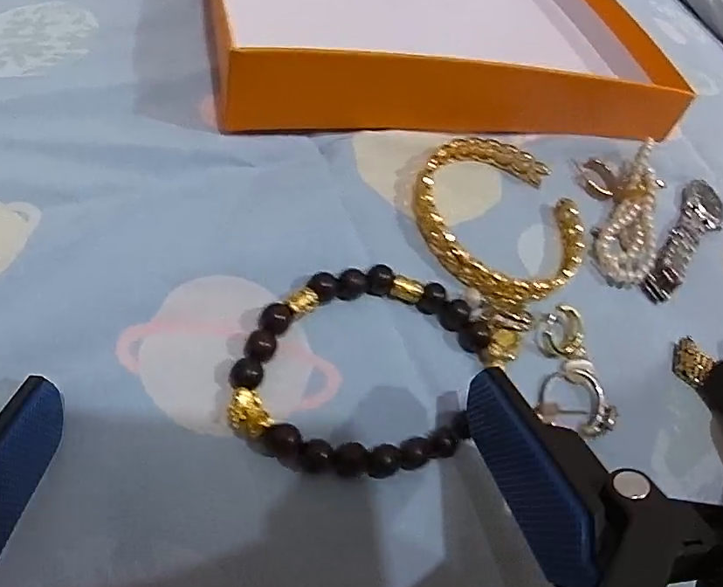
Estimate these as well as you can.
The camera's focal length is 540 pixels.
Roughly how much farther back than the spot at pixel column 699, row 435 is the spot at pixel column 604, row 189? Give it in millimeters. 40mm.
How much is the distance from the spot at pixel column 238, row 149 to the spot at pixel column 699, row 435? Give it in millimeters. 182mm.
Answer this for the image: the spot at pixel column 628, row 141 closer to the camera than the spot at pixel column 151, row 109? No.
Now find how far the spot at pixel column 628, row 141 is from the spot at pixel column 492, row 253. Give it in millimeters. 111mm.
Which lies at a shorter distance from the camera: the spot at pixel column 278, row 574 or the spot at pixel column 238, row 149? The spot at pixel column 278, row 574.
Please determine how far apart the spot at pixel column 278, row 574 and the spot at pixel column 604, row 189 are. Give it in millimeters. 173mm.
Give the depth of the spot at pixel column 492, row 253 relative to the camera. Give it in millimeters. 165mm.
